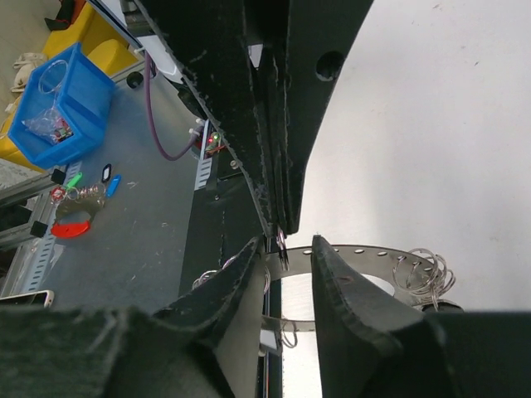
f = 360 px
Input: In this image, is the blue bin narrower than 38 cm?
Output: yes
